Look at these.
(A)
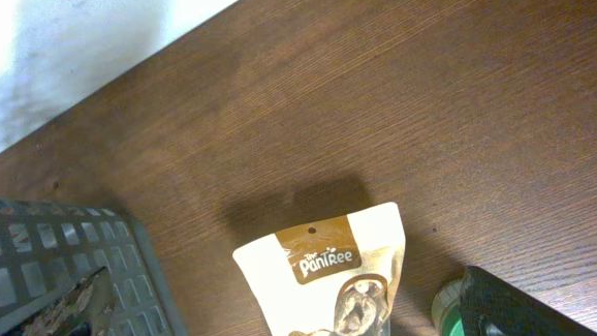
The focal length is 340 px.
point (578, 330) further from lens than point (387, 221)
no
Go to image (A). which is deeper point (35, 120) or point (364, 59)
point (35, 120)
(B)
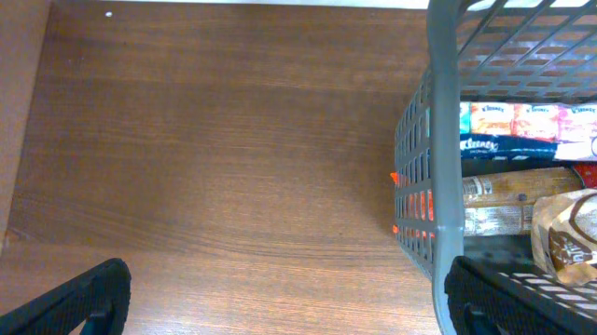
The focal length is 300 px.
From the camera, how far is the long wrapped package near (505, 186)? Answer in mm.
approx. 389 millimeters
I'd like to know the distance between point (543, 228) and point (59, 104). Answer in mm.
approx. 747 millimeters
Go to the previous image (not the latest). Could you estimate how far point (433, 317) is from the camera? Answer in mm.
approx. 325 millimeters
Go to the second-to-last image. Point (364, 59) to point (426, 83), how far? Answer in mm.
approx. 68 millimeters
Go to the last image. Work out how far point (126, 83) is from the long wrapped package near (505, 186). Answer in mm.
approx. 597 millimeters
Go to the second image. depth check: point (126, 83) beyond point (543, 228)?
yes
